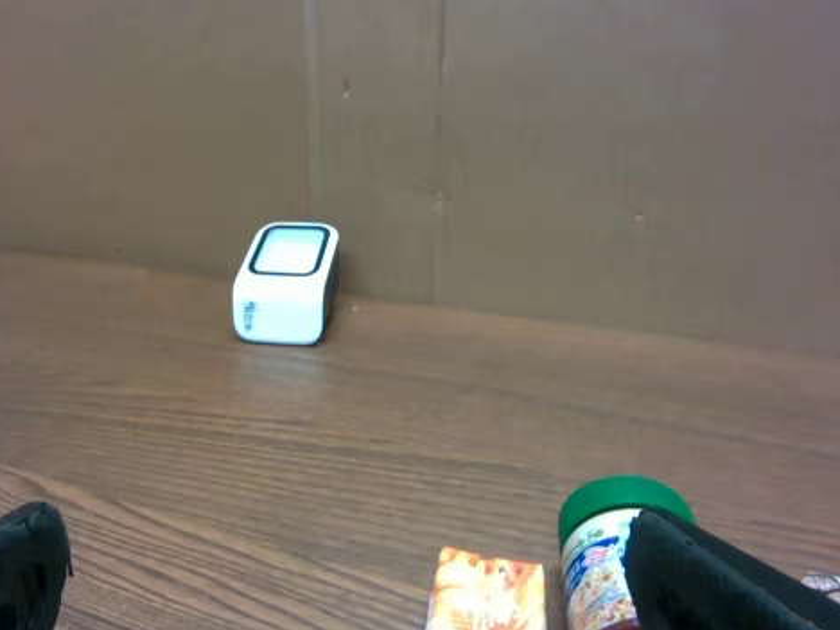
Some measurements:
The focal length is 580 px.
Q1. How should I move, left or right, to get my gripper in line with the green lid?
A1. Right, that's it.

Q2. Would the green lid remain out ahead of the end effector after it moves 20 centimeters forward?
A2. nope

